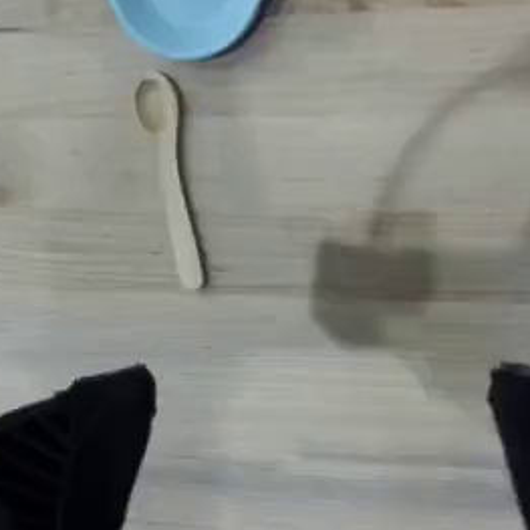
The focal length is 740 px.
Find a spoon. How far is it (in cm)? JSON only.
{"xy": [170, 178], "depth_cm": 37.7}
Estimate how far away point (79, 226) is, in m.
0.40
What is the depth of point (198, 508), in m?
0.42
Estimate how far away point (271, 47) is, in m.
0.35
